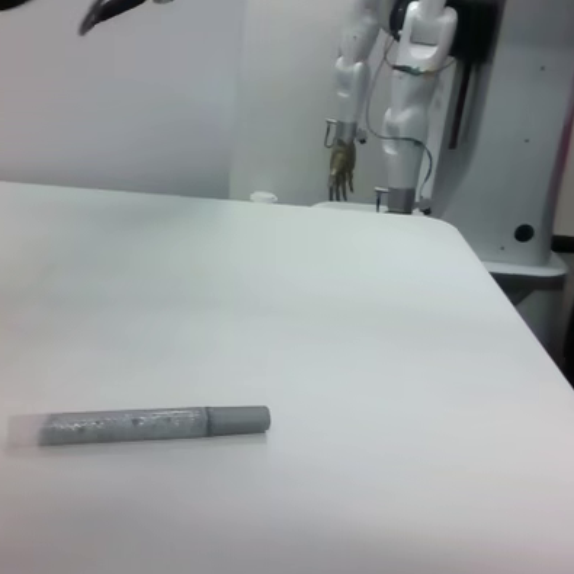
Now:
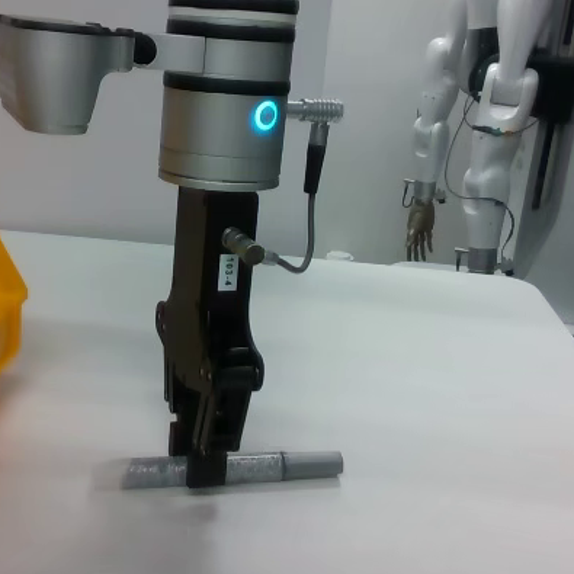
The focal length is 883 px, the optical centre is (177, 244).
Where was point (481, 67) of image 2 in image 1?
[402, 5]
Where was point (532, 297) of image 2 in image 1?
[453, 239]
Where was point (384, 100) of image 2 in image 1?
[306, 40]
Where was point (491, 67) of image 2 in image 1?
[411, 6]
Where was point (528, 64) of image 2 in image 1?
[447, 3]
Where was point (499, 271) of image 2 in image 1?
[417, 209]
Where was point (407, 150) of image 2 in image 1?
[329, 90]
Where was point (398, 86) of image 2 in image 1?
[321, 25]
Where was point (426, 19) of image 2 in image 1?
out of view
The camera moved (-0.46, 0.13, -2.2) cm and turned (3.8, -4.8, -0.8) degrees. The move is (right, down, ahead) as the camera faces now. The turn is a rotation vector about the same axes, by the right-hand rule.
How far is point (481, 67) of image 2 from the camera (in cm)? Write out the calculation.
Same point in image 1: (402, 5)
Lens distortion: small
With the camera's turn undone = (402, 5) rotated by (-3.8, 4.8, 0.8) degrees = (481, 65)
Disparity in y = 65 - 67 = -2 px, too small to triangulate
Depth ≈ 206.0 cm
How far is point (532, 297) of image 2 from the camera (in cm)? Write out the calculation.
Same point in image 1: (453, 239)
Lens distortion: small
With the camera's turn undone = (453, 239) rotated by (-3.8, 4.8, 0.8) degrees = (537, 303)
Disparity in y = 303 - 297 = 6 px, too small to triangulate
Depth ≈ 74.7 cm
